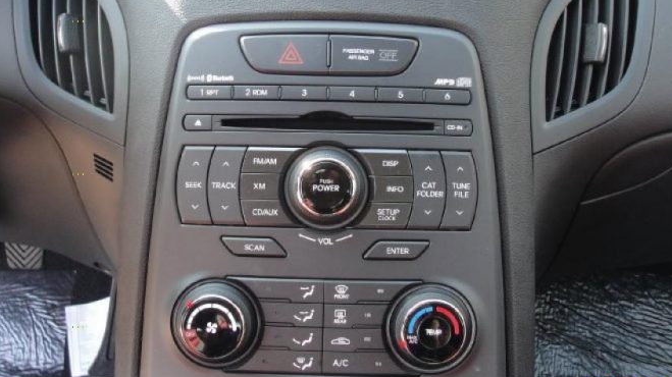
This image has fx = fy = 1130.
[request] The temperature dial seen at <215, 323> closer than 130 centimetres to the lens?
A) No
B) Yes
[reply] B
